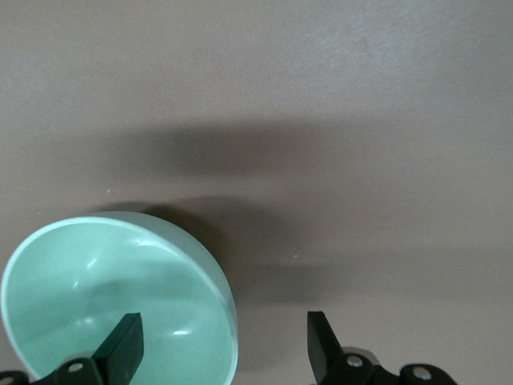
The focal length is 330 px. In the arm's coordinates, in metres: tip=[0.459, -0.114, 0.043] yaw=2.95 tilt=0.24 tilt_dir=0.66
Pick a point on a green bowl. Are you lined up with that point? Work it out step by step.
Green bowl: at (84, 271)
Where the gripper would land: (224, 322)
Gap right in the picture: about -0.102 m
Gap up in the picture: about 0.001 m
Picture right, in the arm's axes = (cos(yaw), sin(yaw)) = (cos(2.95), sin(2.95)) = (-0.982, 0.190)
Picture up, in the arm's axes = (-sin(yaw), cos(yaw)) = (-0.190, -0.982)
Move = gap right * picture right + gap up * picture up = -0.102 * (-0.982, 0.190) + 0.001 * (-0.190, -0.982) = (0.100, -0.020) m
Goal = tip + move = (0.459, -0.114) + (0.100, -0.020) = (0.559, -0.134) m
Length of the move = sqrt(0.100^2 + (-0.020)^2) = 0.102 m
Lined up (within 0.02 m)? 0.102 >= 0.02, so no
